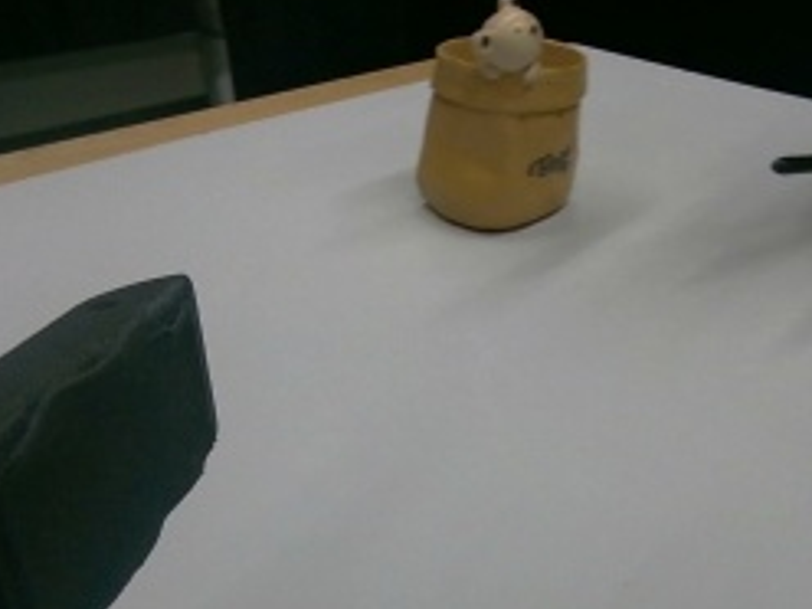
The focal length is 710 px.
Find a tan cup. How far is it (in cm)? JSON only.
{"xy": [499, 155], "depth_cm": 33.4}
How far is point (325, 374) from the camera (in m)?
0.26
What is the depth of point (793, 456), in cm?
23.6
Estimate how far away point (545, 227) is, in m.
0.37
